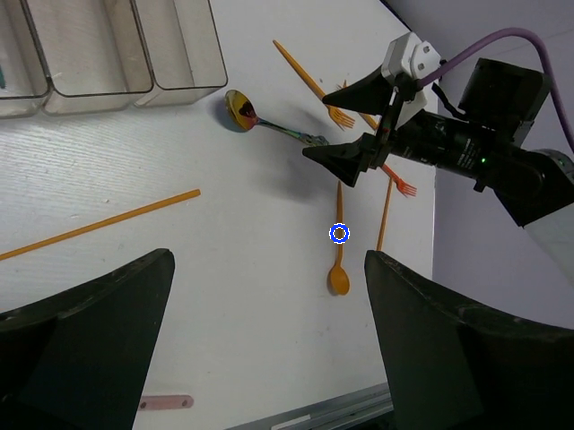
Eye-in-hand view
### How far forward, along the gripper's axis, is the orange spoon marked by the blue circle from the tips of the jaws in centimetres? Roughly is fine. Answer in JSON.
{"value_cm": 25}

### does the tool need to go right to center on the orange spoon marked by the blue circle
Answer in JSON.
{"value": true}

